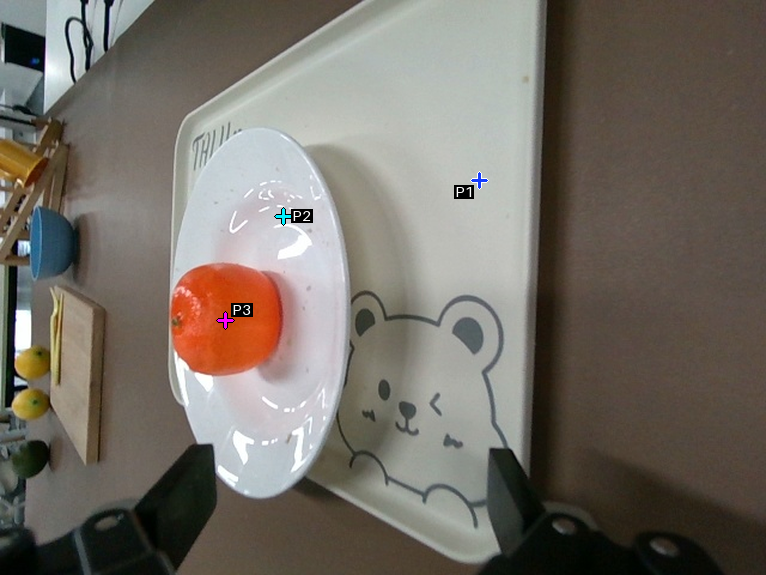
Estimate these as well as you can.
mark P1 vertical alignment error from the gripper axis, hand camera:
Up 4.0 in.
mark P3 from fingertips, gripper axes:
Left 3.3 in, then up 1.1 in, then forward 4.6 in.
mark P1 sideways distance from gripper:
Right 2.1 in.
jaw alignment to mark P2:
Left 2.2 in, then up 3.6 in.
